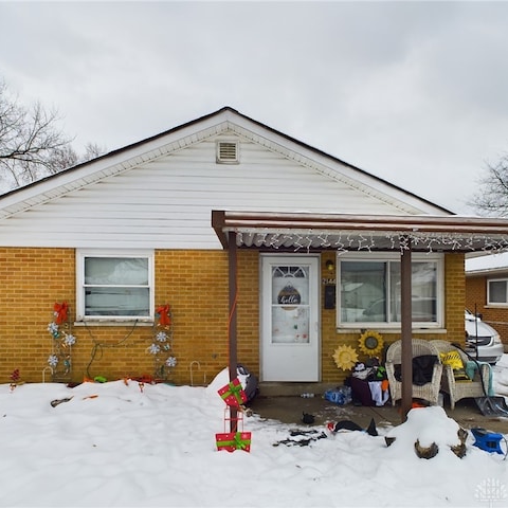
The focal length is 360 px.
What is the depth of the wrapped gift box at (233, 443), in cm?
404.7
